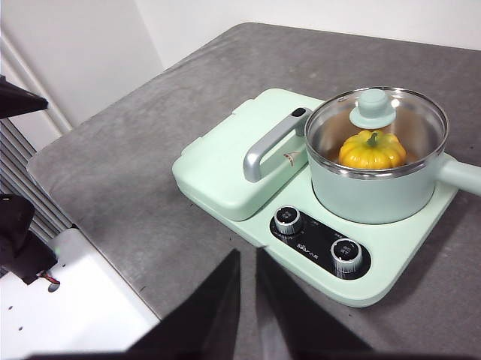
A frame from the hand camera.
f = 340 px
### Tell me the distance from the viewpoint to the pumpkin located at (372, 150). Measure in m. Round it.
Somewhere near 0.43 m.

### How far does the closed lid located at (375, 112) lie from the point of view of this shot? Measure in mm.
Maybe 369 mm.

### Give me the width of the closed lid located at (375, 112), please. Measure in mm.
That'd be about 98 mm.

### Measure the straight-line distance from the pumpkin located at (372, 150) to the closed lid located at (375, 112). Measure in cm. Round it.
They're about 7 cm apart.

